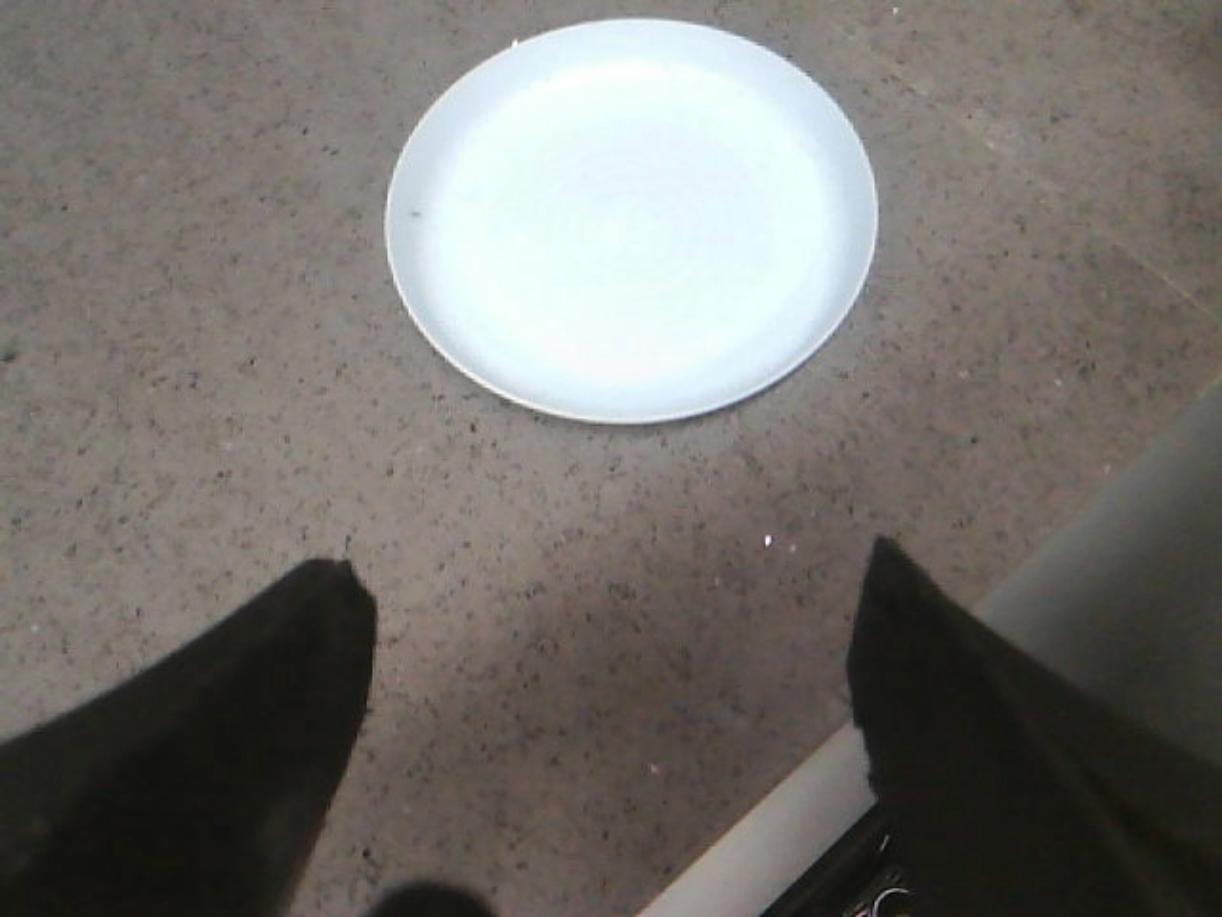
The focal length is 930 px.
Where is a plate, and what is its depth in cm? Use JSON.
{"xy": [634, 205], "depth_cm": 37.0}
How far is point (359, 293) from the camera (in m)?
0.363
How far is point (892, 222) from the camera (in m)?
0.365
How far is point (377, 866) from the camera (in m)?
0.281
